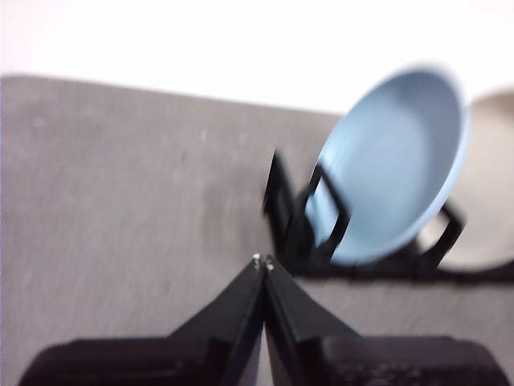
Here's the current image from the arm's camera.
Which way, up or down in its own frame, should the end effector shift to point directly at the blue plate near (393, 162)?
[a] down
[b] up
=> a
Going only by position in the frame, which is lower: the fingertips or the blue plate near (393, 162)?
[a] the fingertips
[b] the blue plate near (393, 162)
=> a
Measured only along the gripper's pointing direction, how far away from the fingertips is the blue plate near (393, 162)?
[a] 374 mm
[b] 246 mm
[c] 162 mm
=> b
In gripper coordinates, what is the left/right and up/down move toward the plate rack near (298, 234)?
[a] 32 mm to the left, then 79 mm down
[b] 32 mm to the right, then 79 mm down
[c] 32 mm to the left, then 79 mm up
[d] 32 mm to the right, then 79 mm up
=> b
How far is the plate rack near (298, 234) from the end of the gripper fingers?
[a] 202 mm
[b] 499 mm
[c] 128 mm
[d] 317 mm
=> a
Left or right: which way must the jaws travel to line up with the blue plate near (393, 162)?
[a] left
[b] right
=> b
